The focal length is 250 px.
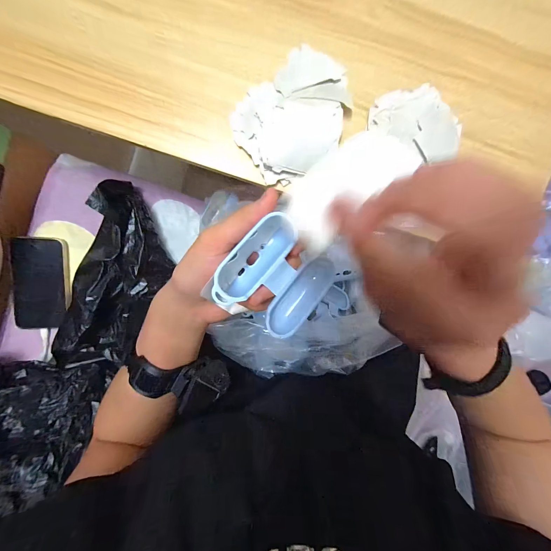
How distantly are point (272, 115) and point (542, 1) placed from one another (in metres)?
0.361

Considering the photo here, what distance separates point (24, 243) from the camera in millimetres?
398

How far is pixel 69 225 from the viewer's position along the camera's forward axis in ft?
1.347

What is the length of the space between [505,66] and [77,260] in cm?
64.5

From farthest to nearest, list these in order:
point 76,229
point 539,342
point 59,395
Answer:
point 539,342, point 76,229, point 59,395

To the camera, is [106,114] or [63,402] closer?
[106,114]

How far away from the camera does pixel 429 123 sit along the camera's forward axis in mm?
258

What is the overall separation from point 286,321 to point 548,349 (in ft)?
2.040

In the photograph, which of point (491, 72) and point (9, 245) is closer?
point (491, 72)

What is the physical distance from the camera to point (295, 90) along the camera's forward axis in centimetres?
26.1

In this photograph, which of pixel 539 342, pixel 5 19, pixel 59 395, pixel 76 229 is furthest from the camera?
pixel 539 342

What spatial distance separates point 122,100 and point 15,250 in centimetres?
31.3

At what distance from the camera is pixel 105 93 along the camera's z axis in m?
0.264

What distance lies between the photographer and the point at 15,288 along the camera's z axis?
410mm

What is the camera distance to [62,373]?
371mm

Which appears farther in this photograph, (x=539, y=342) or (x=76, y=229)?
(x=539, y=342)

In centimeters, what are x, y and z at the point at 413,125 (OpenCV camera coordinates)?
(14.2, -15.5, 26.0)

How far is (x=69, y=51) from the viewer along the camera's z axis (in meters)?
0.261

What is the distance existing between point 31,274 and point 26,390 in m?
0.180

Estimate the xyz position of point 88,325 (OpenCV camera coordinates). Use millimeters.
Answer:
(-283, 76, 382)

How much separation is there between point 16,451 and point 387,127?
616mm

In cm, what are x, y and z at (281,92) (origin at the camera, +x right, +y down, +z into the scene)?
(0.6, -18.8, 26.0)

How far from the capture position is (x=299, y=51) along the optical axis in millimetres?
269
